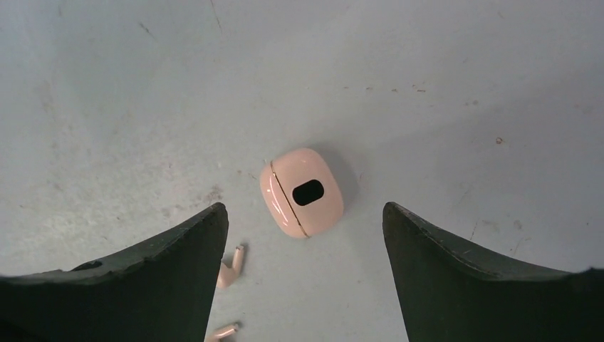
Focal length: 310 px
Input: Checking: how far is the point at (388, 75) from my camera right now in inches? Reply in plain English.
Output: The point at (388, 75) has a depth from the camera of 7.6 inches.
Input: Tell me how far into the scene the point at (238, 105) sits, measured from the camera. [inches] Reply in plain English.
Output: From where the picture was taken, the point at (238, 105) is about 8.1 inches away.
Input: I'd like to know the distance between the point at (238, 105) and the point at (355, 325). [inches] Reply in plain English.
Output: Taking depth into account, the point at (238, 105) and the point at (355, 325) are 6.8 inches apart.
